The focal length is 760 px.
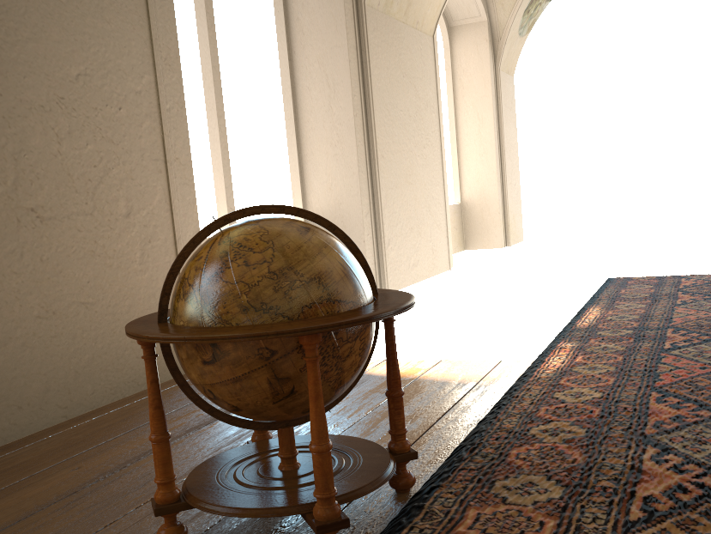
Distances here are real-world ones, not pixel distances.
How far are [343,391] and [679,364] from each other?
3325mm

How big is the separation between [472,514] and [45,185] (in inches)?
156

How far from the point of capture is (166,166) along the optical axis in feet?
22.4

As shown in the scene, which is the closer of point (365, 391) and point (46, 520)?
point (46, 520)

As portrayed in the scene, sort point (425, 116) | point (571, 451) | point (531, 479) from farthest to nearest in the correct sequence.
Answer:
point (425, 116) → point (571, 451) → point (531, 479)

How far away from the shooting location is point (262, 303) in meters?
2.98

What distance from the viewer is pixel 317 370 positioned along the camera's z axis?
2900 mm

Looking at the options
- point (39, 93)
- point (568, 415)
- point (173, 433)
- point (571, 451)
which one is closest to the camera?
point (571, 451)

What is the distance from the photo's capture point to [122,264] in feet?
20.5

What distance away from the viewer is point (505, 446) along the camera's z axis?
411 centimetres

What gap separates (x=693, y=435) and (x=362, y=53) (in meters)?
8.21

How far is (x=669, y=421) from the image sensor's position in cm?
427

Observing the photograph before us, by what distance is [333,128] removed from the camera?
35.7 ft

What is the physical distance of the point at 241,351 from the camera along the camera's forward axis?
2985 mm

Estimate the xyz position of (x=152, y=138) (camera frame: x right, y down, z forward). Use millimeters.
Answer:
(-1761, -1109, 6675)

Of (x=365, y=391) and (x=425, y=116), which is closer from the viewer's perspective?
(x=365, y=391)

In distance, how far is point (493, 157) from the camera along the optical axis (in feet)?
58.7

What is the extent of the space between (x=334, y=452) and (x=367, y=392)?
202 centimetres

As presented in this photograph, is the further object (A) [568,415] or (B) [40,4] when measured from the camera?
(B) [40,4]

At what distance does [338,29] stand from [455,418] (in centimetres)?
730

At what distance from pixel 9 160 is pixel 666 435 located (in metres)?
4.56

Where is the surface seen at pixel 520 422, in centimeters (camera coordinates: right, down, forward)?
(98, 93, 449)

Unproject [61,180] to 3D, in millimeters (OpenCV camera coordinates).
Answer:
(-2184, -638, 5720)
